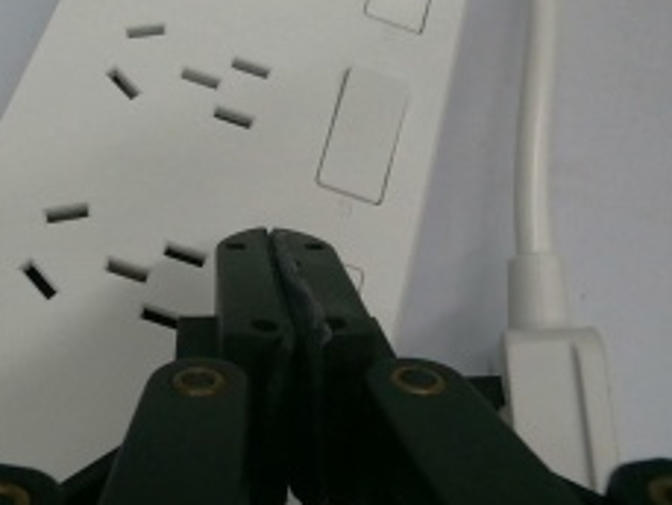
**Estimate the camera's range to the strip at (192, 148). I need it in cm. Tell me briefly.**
Roughly 12.4 cm from the viewpoint.

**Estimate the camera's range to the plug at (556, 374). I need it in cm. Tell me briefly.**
Roughly 12.4 cm from the viewpoint.

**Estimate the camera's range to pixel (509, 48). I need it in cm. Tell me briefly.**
Roughly 18.6 cm from the viewpoint.

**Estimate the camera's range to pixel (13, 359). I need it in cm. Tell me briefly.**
Roughly 10.1 cm from the viewpoint.

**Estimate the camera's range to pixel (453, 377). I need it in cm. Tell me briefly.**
Roughly 7.8 cm from the viewpoint.

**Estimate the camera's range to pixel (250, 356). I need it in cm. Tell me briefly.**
Roughly 7.8 cm from the viewpoint.

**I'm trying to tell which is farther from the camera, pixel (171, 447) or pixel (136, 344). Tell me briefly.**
Looks like pixel (136, 344).

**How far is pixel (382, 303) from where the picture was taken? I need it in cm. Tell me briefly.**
Pixel (382, 303) sits about 12.4 cm away.

